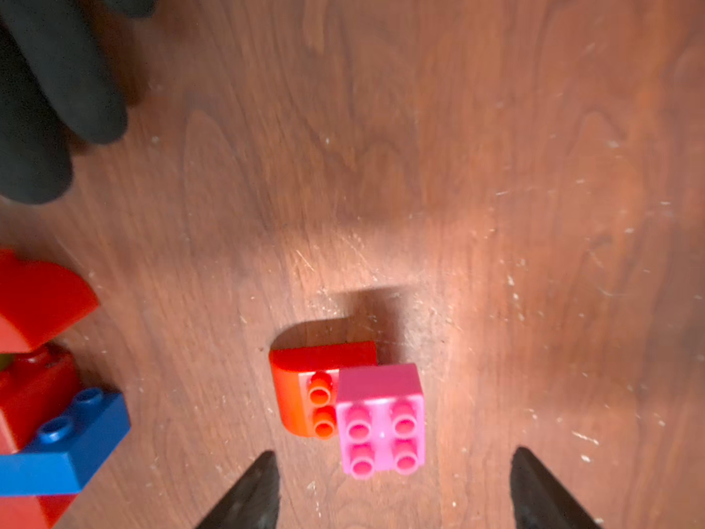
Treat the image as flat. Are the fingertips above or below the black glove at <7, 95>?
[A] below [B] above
A
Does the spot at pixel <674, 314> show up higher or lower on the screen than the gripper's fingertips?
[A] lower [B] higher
B
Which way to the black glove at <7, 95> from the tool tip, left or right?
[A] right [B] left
B
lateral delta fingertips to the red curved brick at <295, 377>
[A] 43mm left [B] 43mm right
A
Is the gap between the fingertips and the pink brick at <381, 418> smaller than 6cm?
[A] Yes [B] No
A
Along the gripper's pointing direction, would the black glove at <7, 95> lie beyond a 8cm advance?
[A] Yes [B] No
B
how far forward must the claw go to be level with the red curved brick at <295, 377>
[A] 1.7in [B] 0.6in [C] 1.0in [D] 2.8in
A
